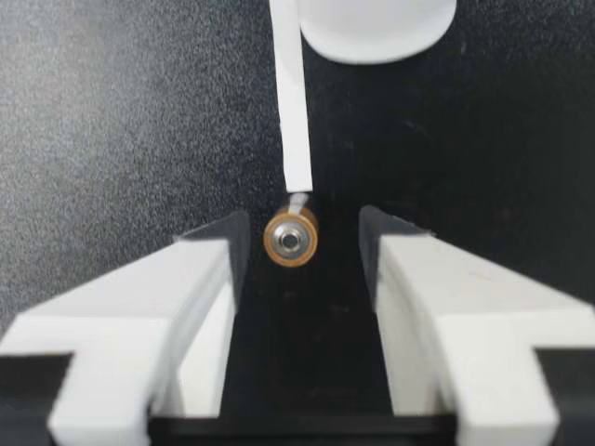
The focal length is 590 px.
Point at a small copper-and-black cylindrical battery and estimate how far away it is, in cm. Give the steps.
Pixel: (292, 231)
Edge pixels: (266, 228), (317, 231)
Apparent span = √((317 - 266)² + (231 - 228)²) = 51 px
True span ≈ 1.3 cm
Depth = focal length · true span / apparent span = 590 · 1.3 / 51 = 15.0 cm
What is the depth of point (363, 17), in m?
0.171
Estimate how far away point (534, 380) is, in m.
0.057
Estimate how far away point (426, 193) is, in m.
0.195
